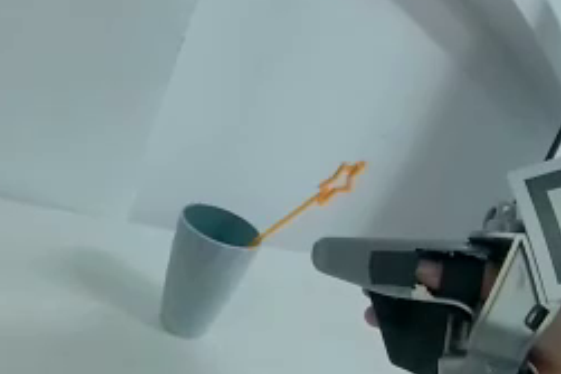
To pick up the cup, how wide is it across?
Approx. 6.3 centimetres

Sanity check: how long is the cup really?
Approx. 13.1 centimetres

